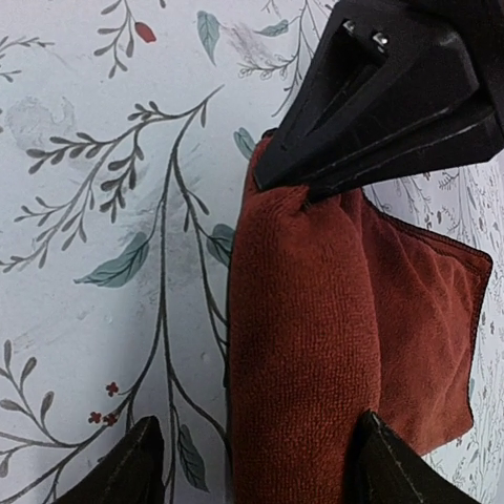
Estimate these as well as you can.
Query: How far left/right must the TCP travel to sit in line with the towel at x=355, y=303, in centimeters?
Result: Right 2.9cm.
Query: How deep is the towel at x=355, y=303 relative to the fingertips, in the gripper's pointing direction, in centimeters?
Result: 2.4cm.
